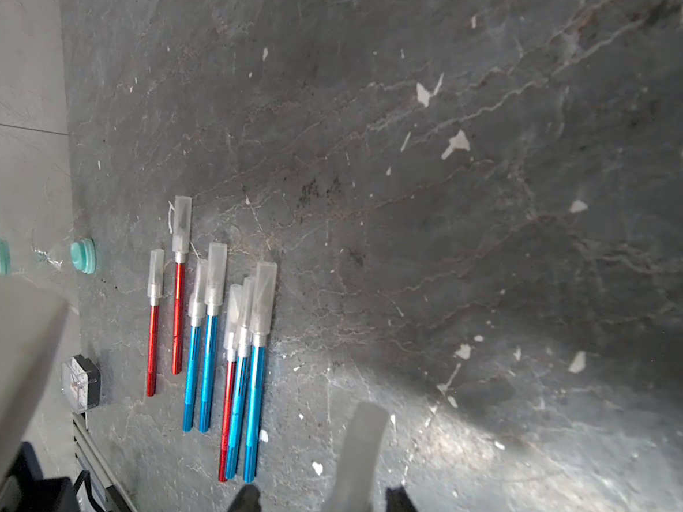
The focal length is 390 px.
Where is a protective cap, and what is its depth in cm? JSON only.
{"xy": [267, 270], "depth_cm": 22.4}
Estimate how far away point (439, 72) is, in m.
0.147
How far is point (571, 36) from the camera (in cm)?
11.6
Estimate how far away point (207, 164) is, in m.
0.275
